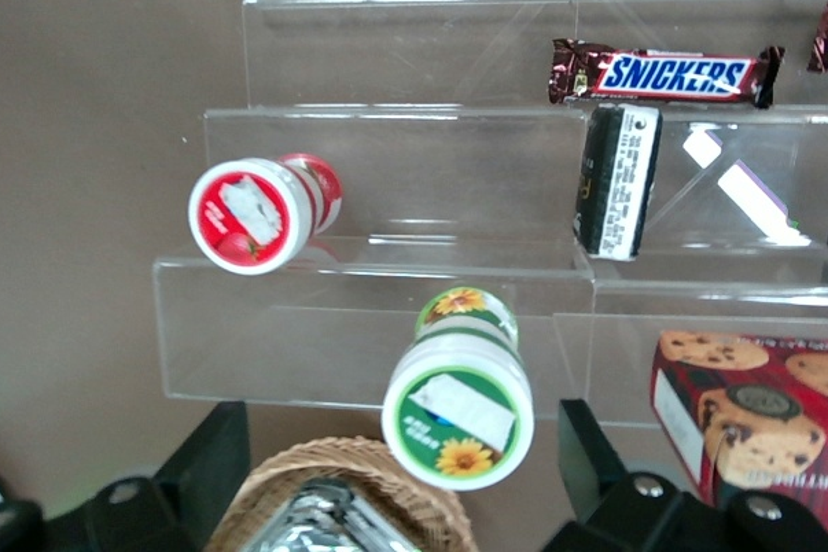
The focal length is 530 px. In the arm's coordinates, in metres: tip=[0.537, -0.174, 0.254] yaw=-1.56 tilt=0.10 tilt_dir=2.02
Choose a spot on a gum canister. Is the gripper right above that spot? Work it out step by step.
Gum canister: pixel (457, 404)
Going straight down, the gripper lands at: (422, 350)
Offset right in the image ≈ 0.013 m
Offset up in the image ≈ -0.016 m
Image right, in the arm's axes = (cos(yaw), sin(yaw)) = (cos(-1.56), sin(-1.56)) = (0.011, -1.000)
Image up, in the arm's axes = (-sin(yaw), cos(yaw)) = (1.000, 0.011)
Move = offset right × image right + offset up × image up = 0.013 × (0.011, -1.000) + (-0.016) × (1.000, 0.011) = (-0.016, -0.013) m
Goal = tip + move = (0.537, -0.174) + (-0.016, -0.013) = (0.521, -0.187) m
Distance to move = √((-0.016)² + (-0.013)²) = 0.021 m
Lined up (within 0.02 m)? 0.021 ≥ 0.02, so no
